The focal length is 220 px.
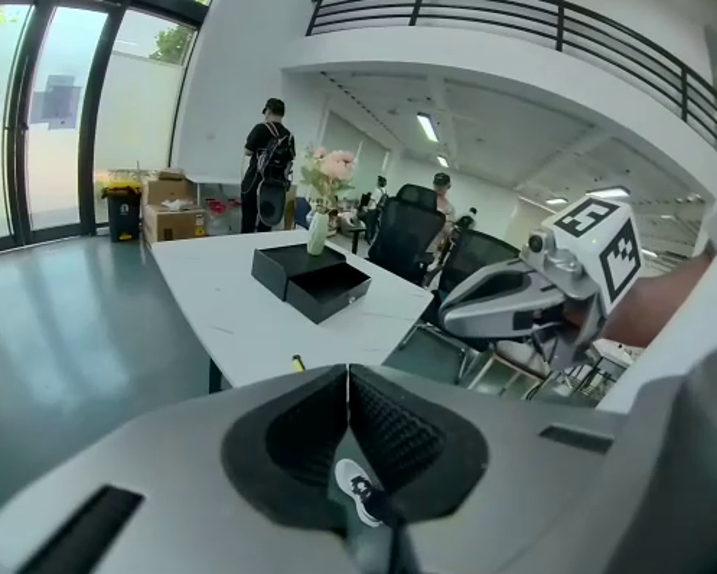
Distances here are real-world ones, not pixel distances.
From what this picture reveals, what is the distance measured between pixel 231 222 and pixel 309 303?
2.29 m

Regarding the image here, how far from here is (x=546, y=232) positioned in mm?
167

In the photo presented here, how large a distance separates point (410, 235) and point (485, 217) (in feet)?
12.73

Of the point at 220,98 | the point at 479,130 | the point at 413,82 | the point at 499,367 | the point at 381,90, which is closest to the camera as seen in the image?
the point at 499,367

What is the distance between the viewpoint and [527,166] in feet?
11.72

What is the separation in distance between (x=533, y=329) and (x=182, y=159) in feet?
9.99

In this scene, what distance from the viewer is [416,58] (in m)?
1.42

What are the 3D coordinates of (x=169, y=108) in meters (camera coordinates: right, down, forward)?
(-2.156, -1.956, 1.463)

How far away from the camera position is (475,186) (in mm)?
4316

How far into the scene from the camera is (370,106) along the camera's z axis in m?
3.48

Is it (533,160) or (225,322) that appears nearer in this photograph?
(225,322)

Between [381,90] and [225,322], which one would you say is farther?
[381,90]

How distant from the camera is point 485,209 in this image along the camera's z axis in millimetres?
4391

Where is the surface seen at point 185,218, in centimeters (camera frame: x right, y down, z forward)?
(-158.3, -58.6, 159.4)

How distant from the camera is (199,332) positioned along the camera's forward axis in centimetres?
35.0

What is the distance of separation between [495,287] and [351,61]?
2.91m

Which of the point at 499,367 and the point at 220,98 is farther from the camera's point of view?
the point at 220,98

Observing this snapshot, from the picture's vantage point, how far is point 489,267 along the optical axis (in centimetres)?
22.4

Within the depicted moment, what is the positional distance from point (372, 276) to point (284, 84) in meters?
3.34

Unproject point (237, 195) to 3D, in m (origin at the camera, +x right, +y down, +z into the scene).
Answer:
(-1.517, -1.117, 2.339)

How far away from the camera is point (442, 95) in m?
2.11

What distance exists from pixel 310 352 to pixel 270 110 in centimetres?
229.2

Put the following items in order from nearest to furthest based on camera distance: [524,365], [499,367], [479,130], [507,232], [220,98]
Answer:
[524,365] < [499,367] < [220,98] < [479,130] < [507,232]
